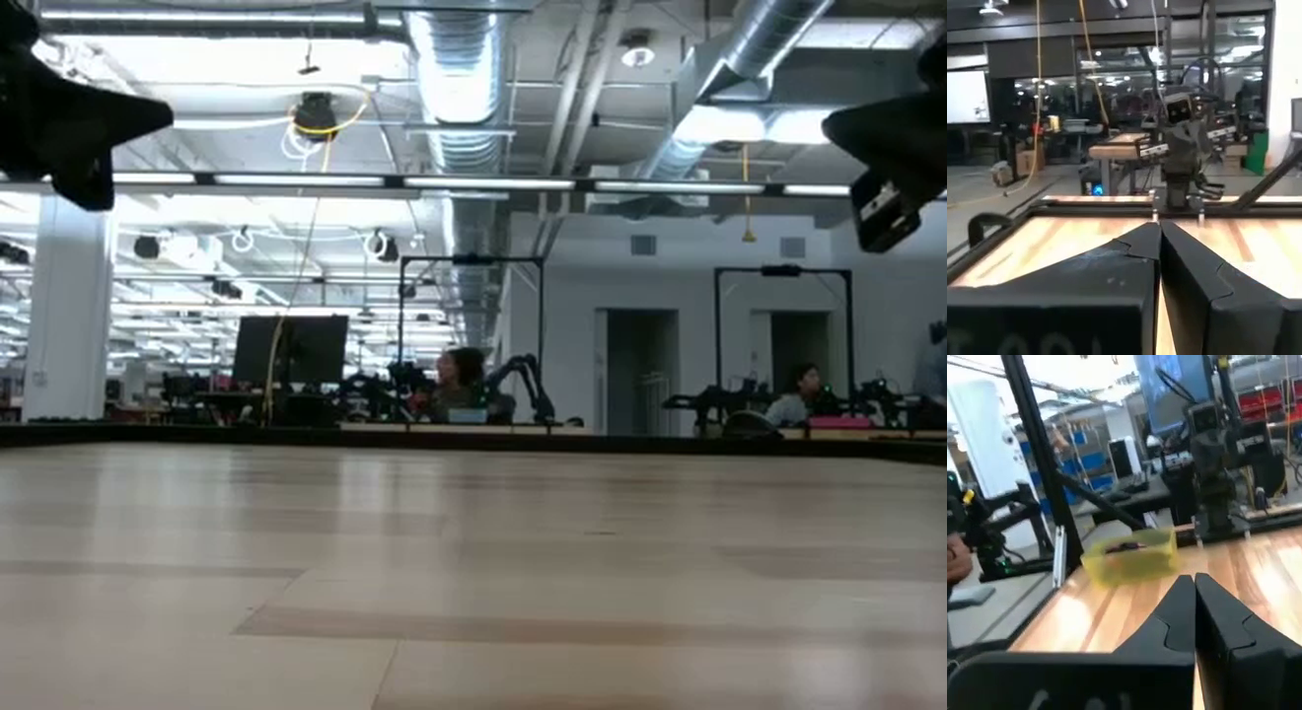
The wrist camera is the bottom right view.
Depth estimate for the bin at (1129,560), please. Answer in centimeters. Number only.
60.8

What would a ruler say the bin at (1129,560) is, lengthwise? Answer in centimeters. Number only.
18.7

